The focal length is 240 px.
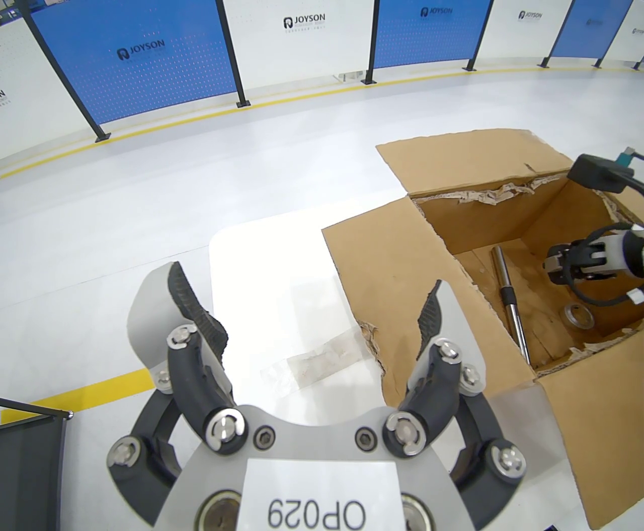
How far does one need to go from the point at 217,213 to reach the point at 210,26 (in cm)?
175.4

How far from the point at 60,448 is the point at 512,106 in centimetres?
397.2

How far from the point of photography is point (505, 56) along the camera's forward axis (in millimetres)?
2755

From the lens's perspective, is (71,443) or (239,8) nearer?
(71,443)

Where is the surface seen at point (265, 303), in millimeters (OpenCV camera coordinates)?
(-78, 55, 407)

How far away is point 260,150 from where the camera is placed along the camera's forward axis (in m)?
1.862

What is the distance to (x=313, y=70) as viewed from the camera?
2.368 metres

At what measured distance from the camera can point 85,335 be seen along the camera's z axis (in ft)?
3.451

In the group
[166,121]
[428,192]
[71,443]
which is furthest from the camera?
[166,121]

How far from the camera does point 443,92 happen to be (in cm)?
238.7

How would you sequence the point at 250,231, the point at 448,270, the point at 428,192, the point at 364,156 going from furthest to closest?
the point at 364,156, the point at 250,231, the point at 428,192, the point at 448,270

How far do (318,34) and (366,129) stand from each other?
1.110 m

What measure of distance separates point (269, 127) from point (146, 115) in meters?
1.254

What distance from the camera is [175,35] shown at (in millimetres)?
1833

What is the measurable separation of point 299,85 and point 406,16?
1242mm

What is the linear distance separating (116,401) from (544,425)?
1.286m

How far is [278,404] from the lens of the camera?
317mm

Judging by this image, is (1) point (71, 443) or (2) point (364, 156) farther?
(2) point (364, 156)

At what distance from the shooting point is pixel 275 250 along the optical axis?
0.473 metres

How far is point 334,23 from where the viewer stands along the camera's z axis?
6.882 feet

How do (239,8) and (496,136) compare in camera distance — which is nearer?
(496,136)

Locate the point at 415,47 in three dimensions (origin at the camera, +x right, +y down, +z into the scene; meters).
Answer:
(1.114, -2.410, 2.439)

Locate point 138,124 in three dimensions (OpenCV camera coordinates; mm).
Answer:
(-1686, -1429, 2235)
